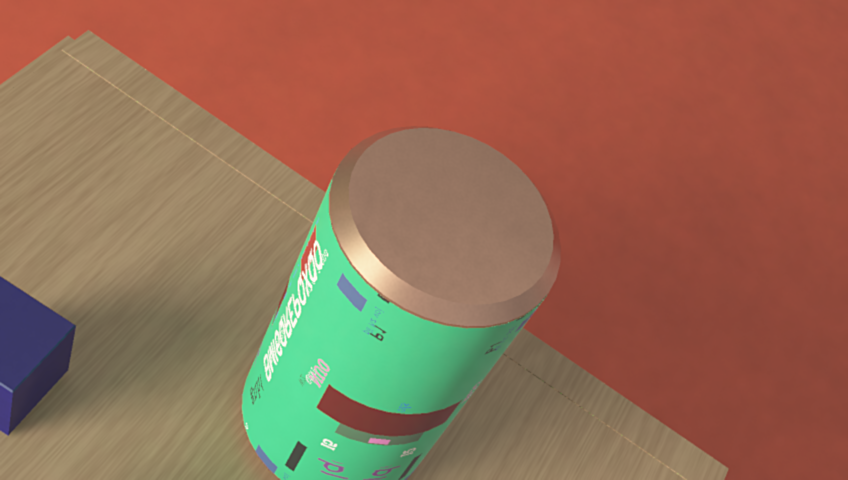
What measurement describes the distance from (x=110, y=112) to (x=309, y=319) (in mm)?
170

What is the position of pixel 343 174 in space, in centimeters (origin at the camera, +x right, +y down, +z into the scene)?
(-2.1, -1.7, 30.2)

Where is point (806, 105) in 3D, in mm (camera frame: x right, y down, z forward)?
(345, -121, 1031)

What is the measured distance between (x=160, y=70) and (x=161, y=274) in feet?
1.405

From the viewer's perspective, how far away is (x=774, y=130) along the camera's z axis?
3.264 feet

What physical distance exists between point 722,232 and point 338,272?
65.5 cm

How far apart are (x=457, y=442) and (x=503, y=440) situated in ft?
0.060

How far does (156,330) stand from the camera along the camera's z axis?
39.4cm

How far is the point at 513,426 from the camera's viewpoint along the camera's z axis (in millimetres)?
419

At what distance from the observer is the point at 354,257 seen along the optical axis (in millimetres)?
289

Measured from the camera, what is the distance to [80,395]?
371 millimetres

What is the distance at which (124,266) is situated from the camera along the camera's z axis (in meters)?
0.405

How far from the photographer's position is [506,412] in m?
0.422

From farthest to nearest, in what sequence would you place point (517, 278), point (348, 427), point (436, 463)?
point (436, 463), point (348, 427), point (517, 278)

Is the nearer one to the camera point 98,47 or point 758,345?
point 98,47

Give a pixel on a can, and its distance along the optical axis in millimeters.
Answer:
[397, 305], 287 millimeters

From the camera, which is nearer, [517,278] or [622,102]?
[517,278]

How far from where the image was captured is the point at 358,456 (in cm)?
34.7
